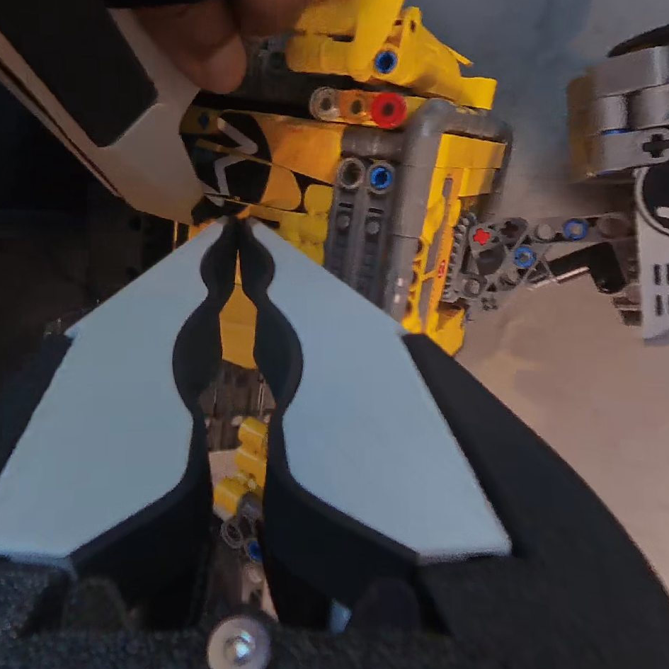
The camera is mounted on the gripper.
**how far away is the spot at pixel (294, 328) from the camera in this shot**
about 0.098 meters

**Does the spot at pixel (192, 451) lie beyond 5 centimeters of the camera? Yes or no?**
yes

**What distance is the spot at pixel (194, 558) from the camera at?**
about 0.078 meters

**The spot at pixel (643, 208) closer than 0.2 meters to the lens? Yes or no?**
yes

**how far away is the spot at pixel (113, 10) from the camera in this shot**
about 0.087 meters

